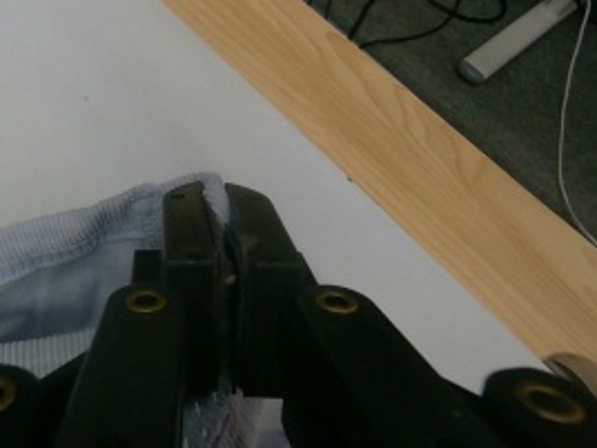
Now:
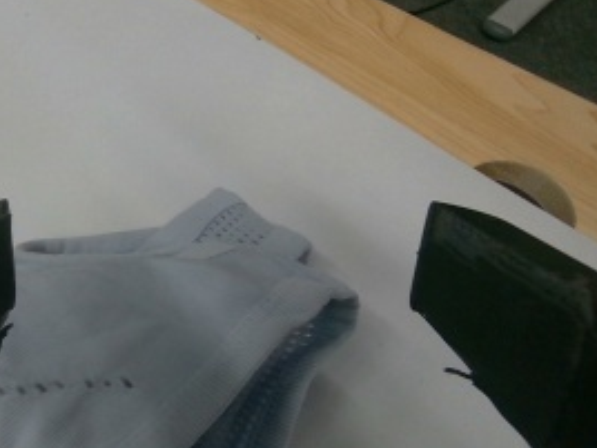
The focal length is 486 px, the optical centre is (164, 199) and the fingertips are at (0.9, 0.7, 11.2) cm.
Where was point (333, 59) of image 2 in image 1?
[408, 200]
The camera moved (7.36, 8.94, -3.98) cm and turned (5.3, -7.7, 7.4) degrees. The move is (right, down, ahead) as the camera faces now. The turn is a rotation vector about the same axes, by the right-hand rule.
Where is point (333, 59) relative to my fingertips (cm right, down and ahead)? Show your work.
In image 1: (408, 200)
Lens distortion: small
With the camera's turn undone = (408, 200) rotated by (-5.3, 7.7, -7.4) degrees = (497, 208)
Parallax in x = 497 − 333 = 164 px
Pixels from centre = 497 − 164 = 333 px
Depth = (focal length × move right − pixels from centre × move ahead) / parallax = (486 × 7.36 − 333 × (-3.98)) / 164 = (3576.96 − (-1325.34)) / 164 = 4902.3 / 164 = 29.9 cm
Right of the camera = (x − centre x) × depth / focal length = (333 − 164) × 29.9 / 486 = 10.4 cm
Down from the camera = (y − centre y) × depth / focal length = (59 − 199) × 29.9 / 486 = -8.6 cm
From the fingertips = (right, down, depth) − fingertips = (10.4, -8.6, 29.9) − (0.9, 0.7, 11.2) = (9.5, -9.3, 18.7) cm
Between the fingers? no
